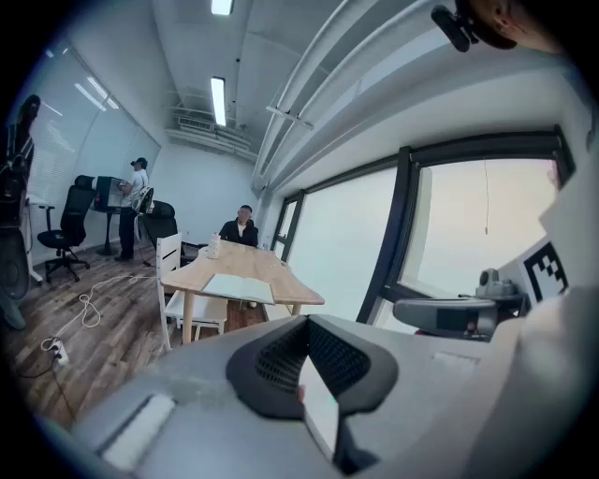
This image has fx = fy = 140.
Please give distance of the spot at column 357, row 216 from the notebook located at column 241, row 288. Answer: approx. 38.5 inches
Quick check: how far is the spot at column 401, row 148 from the spot at column 182, row 178? Answer: approx. 169.4 inches
Report the depth value at the spot at column 243, row 157. Answer: approx. 131.9 inches
Depth estimate for the spot at column 357, row 216, please. Answer: approx. 43.1 inches
Please compute the straight-line distance between the spot at column 328, row 150 and the spot at column 243, row 157. Answer: approx. 129.6 inches
How far is the spot at column 357, row 211 located from the spot at column 220, row 185? Answer: approx. 139.1 inches
